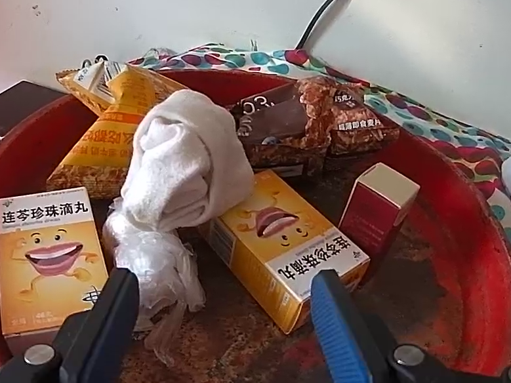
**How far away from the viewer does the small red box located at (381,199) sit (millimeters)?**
189

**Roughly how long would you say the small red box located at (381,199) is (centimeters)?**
4.4

